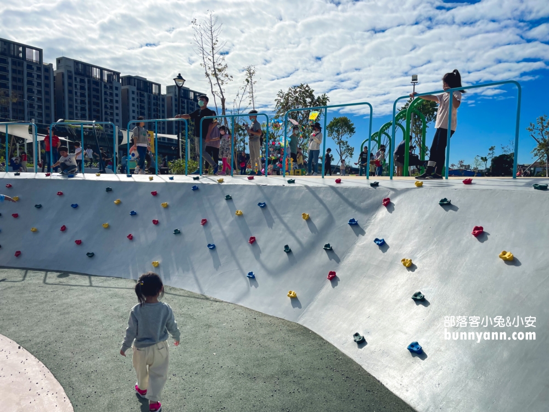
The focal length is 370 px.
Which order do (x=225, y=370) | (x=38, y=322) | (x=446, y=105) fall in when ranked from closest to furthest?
(x=225, y=370) < (x=38, y=322) < (x=446, y=105)

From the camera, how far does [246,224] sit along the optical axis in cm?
608

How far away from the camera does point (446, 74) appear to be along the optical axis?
5.25 m

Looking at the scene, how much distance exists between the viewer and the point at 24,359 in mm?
3596

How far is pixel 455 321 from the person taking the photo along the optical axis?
3117 millimetres

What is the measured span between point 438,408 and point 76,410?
106 inches

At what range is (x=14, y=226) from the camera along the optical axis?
833 centimetres

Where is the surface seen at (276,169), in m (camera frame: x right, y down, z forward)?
(0.09, -1.40, 14.19)

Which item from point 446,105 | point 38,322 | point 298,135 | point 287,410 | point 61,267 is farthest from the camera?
point 298,135

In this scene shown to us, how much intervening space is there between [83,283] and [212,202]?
98.8 inches

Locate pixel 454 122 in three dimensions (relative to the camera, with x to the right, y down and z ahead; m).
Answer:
(2.64, -1.23, 5.43)

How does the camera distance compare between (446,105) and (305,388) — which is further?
(446,105)

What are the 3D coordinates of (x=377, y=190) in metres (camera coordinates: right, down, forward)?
(1.41, -0.21, 5.04)

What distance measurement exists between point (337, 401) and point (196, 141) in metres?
7.01

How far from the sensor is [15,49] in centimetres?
7962

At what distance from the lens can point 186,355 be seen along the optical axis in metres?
3.69

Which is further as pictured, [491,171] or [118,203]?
[491,171]

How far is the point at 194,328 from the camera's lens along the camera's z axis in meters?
4.29

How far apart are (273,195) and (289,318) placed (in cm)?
230

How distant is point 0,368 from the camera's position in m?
3.44

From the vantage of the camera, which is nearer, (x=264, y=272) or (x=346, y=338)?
(x=346, y=338)

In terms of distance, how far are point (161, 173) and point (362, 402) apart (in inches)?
377

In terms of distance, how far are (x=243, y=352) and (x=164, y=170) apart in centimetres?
808
